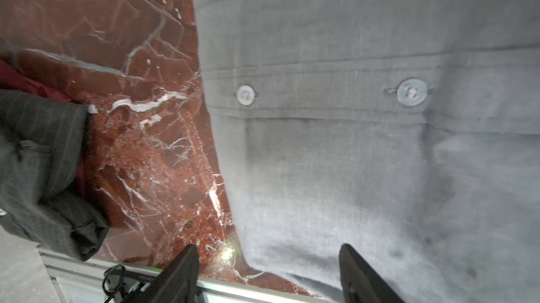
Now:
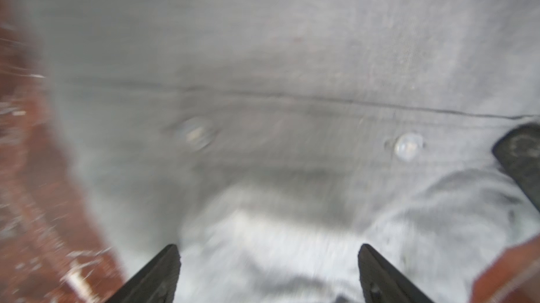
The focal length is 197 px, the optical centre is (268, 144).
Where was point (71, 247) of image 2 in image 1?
[213, 170]
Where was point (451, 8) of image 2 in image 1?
out of view
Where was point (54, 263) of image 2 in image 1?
[204, 181]
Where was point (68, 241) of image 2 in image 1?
[212, 166]
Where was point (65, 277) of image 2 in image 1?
[208, 192]
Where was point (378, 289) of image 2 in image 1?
on the gripper
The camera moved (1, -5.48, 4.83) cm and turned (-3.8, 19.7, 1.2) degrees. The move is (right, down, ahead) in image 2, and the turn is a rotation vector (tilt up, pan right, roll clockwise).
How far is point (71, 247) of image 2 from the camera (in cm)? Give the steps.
In image 1: (213, 170)
Lens distortion: small, but non-square pixels can throw off triangulation
Estimated depth ≈ 14.3 cm
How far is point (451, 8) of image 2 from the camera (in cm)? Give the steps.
In image 1: out of view, so can't triangulate
Estimated depth ≈ 8.7 cm
